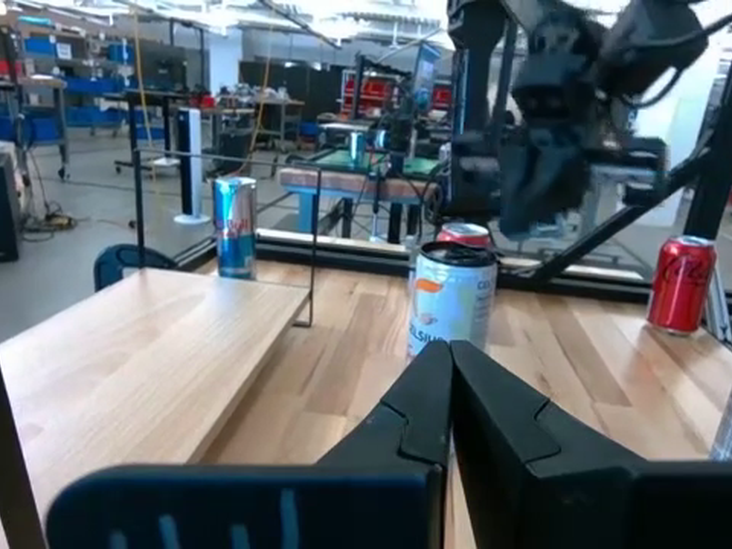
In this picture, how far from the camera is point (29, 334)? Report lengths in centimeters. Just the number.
42.0

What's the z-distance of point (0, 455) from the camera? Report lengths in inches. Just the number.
6.0

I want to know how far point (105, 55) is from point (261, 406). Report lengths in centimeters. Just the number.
517.4

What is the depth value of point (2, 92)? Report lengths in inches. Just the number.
150.6

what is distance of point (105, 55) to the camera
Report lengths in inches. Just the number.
181.6

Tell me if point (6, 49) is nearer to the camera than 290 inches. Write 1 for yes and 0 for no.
1

